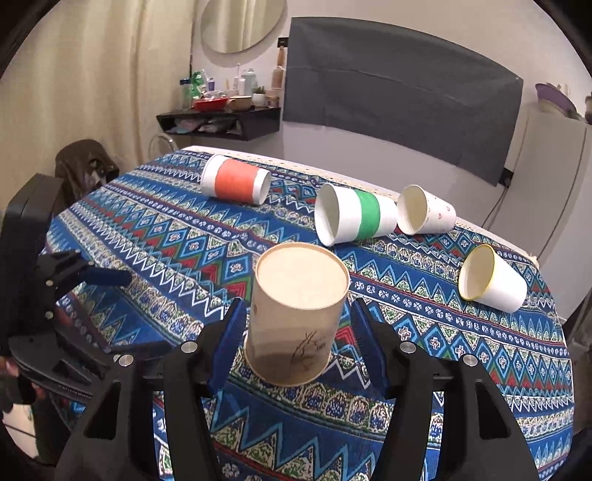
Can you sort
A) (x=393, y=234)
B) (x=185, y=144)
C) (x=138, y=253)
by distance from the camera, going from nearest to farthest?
1. (x=138, y=253)
2. (x=393, y=234)
3. (x=185, y=144)

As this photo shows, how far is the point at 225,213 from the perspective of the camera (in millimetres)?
316

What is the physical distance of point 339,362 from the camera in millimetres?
166

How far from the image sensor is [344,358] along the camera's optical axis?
0.17m

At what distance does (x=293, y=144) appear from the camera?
1.13 m

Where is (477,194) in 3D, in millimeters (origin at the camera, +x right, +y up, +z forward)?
(901, 258, 835)

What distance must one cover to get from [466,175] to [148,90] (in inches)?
66.45

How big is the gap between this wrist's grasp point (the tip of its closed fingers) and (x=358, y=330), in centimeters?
4.1

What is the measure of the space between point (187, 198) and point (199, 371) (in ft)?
1.11

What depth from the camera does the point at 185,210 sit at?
315mm

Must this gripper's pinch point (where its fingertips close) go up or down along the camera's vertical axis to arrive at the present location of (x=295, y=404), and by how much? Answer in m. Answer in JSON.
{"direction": "down", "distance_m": 0.078}

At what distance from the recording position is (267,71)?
0.94 m

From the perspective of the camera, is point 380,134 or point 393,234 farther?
point 380,134

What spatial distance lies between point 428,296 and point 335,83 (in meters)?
1.04

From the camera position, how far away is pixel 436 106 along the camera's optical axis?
72.2 centimetres

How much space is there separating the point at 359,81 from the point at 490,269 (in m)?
1.00

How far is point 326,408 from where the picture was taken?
0.13 meters

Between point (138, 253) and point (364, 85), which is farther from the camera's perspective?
point (364, 85)

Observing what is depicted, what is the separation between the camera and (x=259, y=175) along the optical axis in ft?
1.01

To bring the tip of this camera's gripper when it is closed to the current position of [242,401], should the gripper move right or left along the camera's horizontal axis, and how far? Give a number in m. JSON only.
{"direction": "left", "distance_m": 0.039}

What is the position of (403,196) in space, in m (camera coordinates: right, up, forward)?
(0.174, 0.080, 0.330)

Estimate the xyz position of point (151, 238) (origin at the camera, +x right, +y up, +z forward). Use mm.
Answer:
(-190, 10, 257)

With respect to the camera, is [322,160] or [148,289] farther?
[322,160]

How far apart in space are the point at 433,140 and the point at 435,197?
2.563 feet

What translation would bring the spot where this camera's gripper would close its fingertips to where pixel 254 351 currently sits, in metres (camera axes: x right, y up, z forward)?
(-0.029, -0.035, 0.012)

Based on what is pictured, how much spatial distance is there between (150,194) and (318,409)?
1.367ft

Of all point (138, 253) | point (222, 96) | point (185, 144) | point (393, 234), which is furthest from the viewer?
point (185, 144)
